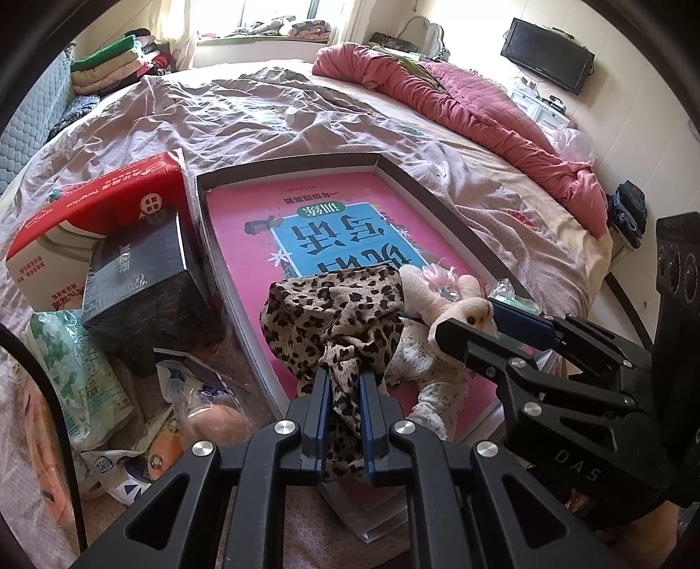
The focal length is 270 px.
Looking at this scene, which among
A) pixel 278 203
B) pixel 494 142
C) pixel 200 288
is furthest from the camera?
pixel 494 142

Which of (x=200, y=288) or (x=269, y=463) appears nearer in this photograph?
(x=269, y=463)

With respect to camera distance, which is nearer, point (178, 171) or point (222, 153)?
point (178, 171)

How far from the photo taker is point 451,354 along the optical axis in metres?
0.130

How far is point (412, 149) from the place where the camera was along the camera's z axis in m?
0.410

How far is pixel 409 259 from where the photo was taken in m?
0.233

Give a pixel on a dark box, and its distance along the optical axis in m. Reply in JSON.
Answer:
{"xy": [145, 280], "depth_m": 0.107}

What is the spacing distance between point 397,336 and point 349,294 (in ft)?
0.099

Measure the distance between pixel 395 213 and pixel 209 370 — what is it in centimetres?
23.0

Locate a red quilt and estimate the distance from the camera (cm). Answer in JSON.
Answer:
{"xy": [463, 97], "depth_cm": 62.6}

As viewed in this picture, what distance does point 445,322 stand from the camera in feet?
0.423

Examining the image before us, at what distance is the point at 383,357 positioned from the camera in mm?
117

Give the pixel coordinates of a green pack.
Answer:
(75, 372)

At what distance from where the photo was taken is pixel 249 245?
203 millimetres

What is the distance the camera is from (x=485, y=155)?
0.547 meters

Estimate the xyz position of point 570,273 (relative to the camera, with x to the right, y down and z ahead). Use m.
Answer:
(0.337, -0.049, 0.300)

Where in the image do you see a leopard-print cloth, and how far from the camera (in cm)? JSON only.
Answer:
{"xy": [337, 315], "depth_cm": 12.2}

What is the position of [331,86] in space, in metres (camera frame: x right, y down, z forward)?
(-0.053, -0.748, 0.687)

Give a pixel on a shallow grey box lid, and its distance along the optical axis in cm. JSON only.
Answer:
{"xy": [438, 210], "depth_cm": 26.2}

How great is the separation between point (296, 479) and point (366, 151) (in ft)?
1.364

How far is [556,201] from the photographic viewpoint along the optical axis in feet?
1.692

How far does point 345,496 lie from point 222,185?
27.2 centimetres
